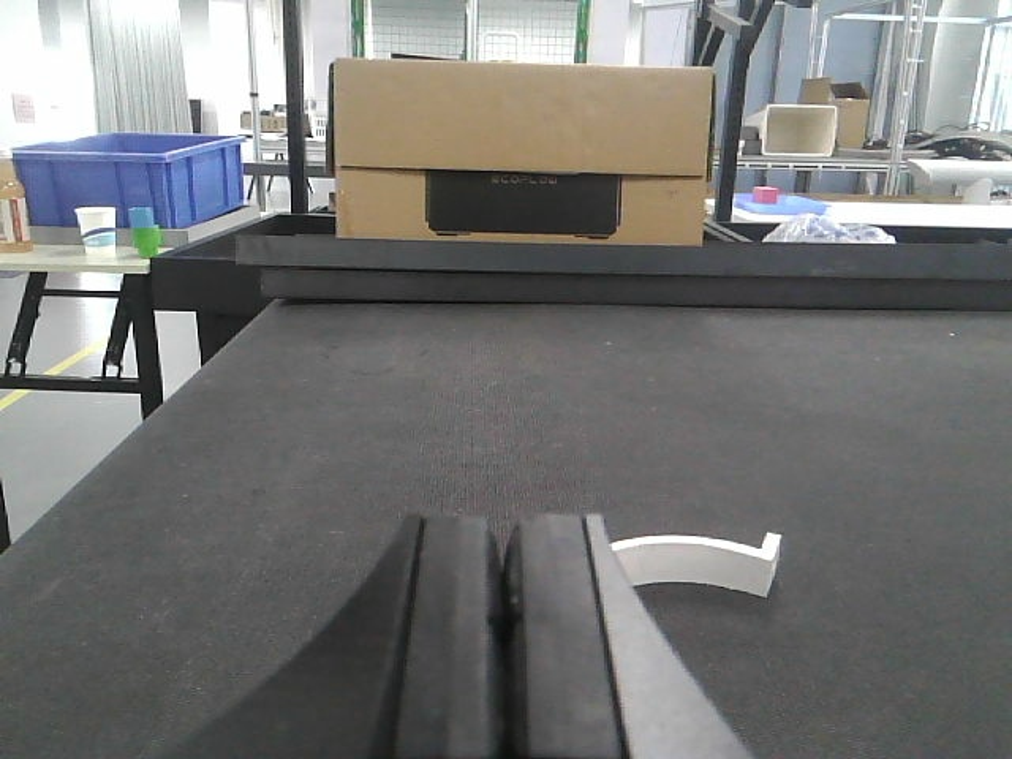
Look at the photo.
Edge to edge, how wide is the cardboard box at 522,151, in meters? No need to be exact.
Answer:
0.21
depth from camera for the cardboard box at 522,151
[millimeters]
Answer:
938
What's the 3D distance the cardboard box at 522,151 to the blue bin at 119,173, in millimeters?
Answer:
869
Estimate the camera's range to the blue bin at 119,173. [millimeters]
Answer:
1433
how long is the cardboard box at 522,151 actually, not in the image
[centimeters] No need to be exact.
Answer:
46
